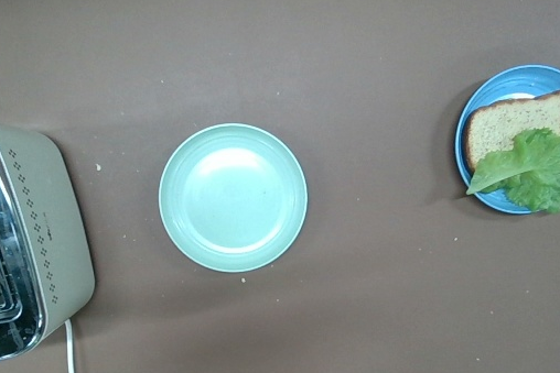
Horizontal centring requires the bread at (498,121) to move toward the left.
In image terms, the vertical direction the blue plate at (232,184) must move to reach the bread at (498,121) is up.
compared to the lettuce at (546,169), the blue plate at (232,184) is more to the left in this shot.
